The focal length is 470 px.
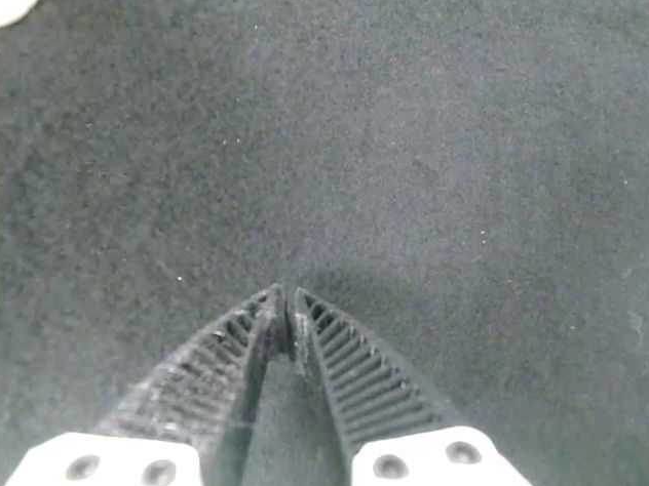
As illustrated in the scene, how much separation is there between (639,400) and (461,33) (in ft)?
0.426

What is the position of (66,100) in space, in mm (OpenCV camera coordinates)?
(-76, -42, 136)

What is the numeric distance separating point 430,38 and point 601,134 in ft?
0.215

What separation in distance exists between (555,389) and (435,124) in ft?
0.292

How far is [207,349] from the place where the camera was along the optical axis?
0.100 meters

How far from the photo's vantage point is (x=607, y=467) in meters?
0.141

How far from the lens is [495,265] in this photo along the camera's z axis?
14.6cm

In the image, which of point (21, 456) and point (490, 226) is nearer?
point (21, 456)

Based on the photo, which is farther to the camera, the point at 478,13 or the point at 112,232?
the point at 478,13

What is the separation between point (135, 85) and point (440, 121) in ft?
0.312

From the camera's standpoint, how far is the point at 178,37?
143 mm

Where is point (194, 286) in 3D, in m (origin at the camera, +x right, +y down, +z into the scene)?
(-0.037, 0.012, 0.133)

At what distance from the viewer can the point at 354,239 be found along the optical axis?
0.464ft

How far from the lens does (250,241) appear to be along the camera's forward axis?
137 mm

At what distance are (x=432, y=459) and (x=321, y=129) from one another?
0.330ft

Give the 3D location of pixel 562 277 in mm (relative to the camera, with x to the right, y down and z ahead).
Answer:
(74, 11, 148)

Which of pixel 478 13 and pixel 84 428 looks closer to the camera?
pixel 84 428

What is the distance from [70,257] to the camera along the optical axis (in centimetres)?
13.0

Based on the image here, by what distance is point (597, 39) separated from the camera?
0.163m

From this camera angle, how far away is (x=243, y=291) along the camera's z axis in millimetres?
135

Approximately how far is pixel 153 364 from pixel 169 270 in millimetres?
26
